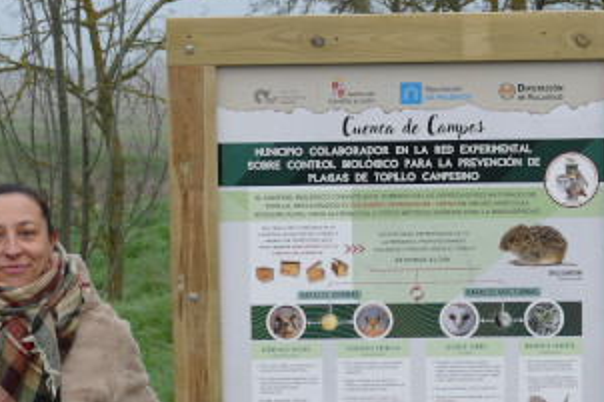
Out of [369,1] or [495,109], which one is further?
[369,1]

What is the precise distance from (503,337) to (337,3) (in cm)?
957

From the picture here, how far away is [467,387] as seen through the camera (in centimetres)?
307

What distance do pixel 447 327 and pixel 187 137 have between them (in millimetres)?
794

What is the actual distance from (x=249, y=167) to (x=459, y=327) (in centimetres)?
65

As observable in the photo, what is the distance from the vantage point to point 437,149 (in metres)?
3.08

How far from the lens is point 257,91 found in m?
3.10

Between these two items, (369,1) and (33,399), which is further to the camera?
(369,1)

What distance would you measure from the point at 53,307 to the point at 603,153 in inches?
57.2

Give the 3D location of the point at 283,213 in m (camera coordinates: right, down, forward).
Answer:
(-0.05, 0.03, 3.09)

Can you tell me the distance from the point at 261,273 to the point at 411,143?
1.61 ft

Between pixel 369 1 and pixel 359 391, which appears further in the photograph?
pixel 369 1

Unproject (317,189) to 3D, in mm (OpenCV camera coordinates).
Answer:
(37, -29, 3085)

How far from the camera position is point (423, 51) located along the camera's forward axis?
10.1ft

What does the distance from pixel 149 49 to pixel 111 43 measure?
6.22m

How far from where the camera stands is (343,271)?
307cm

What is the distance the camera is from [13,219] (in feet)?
10.7

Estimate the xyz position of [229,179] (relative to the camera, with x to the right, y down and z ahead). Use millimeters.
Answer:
(-180, -53, 3092)

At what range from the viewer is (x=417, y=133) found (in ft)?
10.1

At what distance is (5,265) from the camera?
3275 millimetres

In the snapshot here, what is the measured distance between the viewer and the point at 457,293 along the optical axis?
3.07 m
